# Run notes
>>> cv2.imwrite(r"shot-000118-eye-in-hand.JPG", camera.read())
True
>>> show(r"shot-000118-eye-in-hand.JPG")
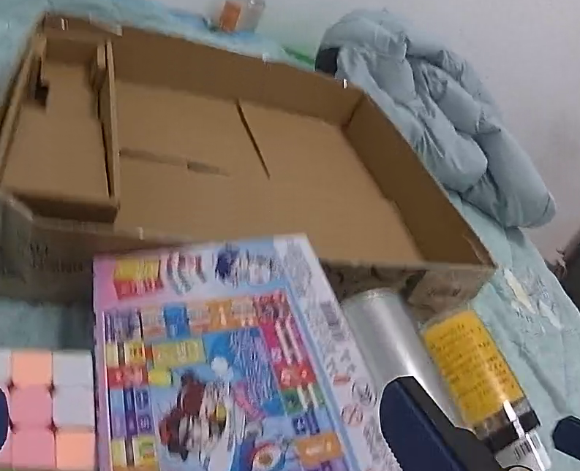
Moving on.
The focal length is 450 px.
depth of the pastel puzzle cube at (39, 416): 14.6 cm
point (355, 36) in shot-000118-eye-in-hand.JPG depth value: 69.3 cm
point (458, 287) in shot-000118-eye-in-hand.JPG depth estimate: 36.7 cm
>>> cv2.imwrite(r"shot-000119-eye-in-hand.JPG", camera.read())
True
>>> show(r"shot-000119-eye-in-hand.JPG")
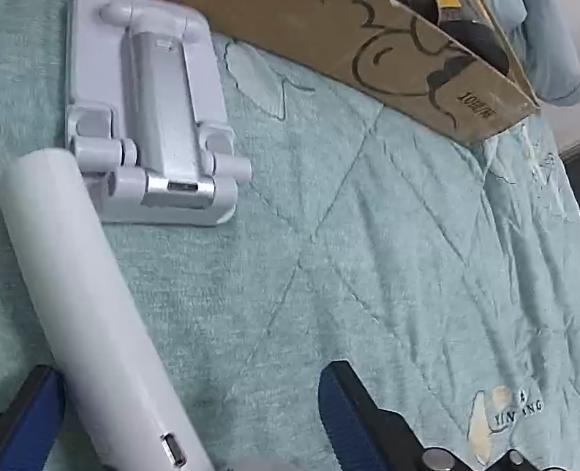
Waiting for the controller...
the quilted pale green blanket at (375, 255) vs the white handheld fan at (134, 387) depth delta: 12.7 cm
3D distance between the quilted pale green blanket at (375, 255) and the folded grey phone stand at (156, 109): 12.9 cm
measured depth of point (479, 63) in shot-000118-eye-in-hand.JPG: 127.6 cm
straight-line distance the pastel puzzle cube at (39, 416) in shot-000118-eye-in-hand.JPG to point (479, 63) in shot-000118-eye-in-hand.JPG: 147.5 cm
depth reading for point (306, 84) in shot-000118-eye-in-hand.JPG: 58.4 cm
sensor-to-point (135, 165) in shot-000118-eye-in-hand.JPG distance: 36.7 cm
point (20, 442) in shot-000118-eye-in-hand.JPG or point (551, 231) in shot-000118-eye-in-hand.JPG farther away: Point (551, 231) in shot-000118-eye-in-hand.JPG
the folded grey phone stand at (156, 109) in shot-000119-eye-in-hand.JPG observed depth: 14.4 cm
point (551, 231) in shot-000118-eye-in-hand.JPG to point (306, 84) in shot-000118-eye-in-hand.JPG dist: 206.7 cm
